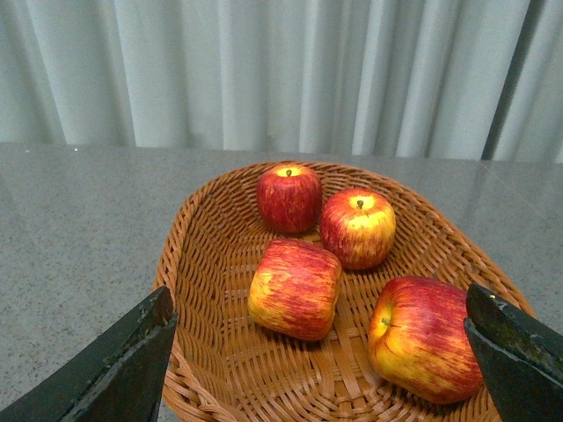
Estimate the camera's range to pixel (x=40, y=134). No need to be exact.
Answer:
about 0.70 meters
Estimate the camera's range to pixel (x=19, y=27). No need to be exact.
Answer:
about 0.61 meters
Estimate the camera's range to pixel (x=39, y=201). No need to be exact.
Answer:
about 0.47 meters
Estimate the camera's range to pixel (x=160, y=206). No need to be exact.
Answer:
about 0.46 meters
